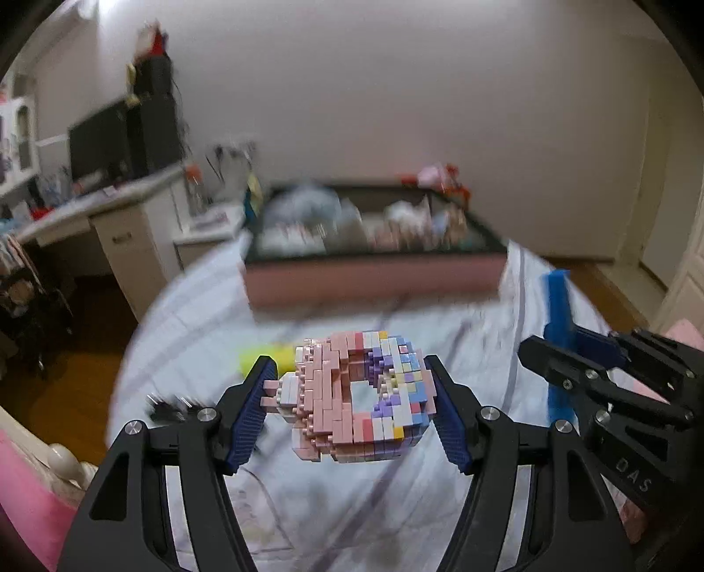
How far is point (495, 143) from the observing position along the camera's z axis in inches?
49.41

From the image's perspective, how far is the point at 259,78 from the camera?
0.954 meters

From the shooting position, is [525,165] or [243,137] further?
[525,165]

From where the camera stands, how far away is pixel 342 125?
116.1 cm

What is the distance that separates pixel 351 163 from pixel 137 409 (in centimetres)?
137.2

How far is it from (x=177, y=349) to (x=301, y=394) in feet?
0.589

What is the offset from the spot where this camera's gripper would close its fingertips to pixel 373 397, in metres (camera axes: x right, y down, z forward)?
(0.021, 0.042, 0.053)

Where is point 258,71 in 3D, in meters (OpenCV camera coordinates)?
(-0.416, -1.045, 0.930)

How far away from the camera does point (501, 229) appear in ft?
5.286

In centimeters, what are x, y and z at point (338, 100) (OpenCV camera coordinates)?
(-3.3, -91.5, 108.0)

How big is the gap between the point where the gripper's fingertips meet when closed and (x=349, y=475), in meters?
0.077

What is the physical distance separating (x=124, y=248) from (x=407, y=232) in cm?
111.6

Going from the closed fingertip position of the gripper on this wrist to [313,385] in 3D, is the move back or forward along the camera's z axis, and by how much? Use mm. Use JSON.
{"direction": "back", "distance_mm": 37}

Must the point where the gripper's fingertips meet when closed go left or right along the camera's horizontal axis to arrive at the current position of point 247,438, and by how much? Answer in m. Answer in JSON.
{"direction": "left", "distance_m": 0.033}

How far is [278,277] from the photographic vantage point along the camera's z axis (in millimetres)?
245

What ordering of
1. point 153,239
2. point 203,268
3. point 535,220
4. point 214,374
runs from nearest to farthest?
point 214,374
point 203,268
point 153,239
point 535,220

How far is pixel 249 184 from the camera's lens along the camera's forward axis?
3.692ft

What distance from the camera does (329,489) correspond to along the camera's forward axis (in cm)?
12.8

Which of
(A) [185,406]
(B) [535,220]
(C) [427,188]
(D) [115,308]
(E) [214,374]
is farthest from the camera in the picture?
(B) [535,220]

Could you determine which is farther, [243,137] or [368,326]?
[243,137]

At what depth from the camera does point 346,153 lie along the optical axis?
4.112 feet

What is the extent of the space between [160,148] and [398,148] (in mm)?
1169

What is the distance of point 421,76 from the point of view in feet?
3.350

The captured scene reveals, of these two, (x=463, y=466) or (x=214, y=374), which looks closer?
(x=463, y=466)

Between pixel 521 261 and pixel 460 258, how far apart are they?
0.172 meters

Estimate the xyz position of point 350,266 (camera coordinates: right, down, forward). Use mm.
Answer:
(4, -21, 248)

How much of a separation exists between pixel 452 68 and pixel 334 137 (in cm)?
76.7
